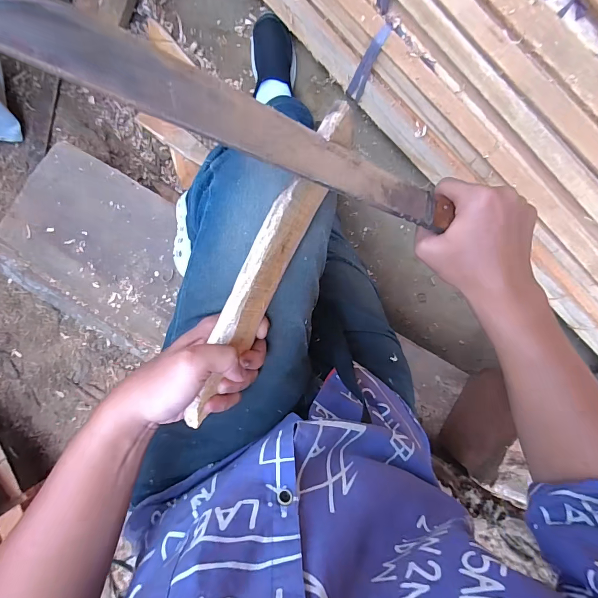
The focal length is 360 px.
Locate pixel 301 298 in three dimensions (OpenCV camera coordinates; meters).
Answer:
(0.003, -0.001, 0.336)

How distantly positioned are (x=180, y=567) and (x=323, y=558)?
0.087 m

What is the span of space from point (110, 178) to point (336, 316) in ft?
1.863

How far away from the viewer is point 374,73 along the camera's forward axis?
2.260ft

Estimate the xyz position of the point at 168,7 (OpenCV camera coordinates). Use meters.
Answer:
(-0.321, -0.717, 0.873)

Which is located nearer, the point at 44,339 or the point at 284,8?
the point at 284,8

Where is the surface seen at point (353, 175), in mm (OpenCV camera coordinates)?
(39, -90, 258)

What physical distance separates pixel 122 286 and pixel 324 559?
2.200 feet

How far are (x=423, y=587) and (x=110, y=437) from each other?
8.71 inches

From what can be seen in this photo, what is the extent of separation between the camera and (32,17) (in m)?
0.176

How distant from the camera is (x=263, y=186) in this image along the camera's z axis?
0.296 meters

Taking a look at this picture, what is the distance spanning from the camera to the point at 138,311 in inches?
29.13

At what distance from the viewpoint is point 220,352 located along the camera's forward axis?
0.827 ft

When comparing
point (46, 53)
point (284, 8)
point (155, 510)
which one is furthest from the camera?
point (284, 8)

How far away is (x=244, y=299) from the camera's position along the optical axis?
0.263 metres

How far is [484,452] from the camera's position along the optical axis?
0.641 m

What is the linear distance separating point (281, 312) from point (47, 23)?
23.6 centimetres

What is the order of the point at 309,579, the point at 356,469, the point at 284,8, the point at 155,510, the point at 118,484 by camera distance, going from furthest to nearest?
1. the point at 284,8
2. the point at 155,510
3. the point at 356,469
4. the point at 118,484
5. the point at 309,579

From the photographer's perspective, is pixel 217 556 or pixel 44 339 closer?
pixel 217 556

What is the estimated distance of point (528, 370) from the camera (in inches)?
11.29

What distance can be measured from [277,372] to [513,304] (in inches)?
8.41

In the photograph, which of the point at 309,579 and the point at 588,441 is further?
the point at 588,441

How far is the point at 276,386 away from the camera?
0.352 meters
